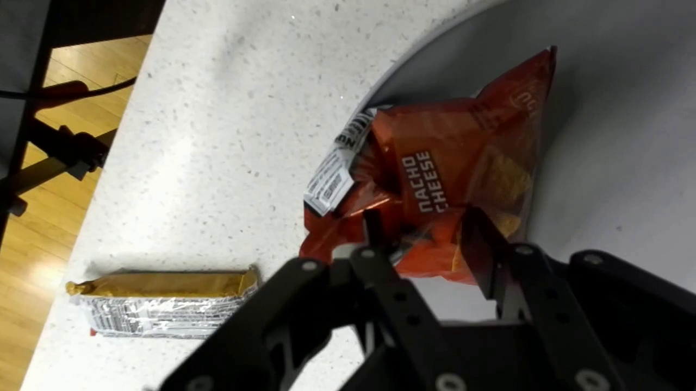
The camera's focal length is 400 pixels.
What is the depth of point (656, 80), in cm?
19.7
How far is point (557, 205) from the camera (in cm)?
22.9
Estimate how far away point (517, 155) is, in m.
0.168
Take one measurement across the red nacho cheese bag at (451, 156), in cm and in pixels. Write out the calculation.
True size ≈ 8.8 cm
Endpoints: (338, 136), (533, 171)
Size in pixels = √((533 - 338)² + (171 - 136)²) = 198 px
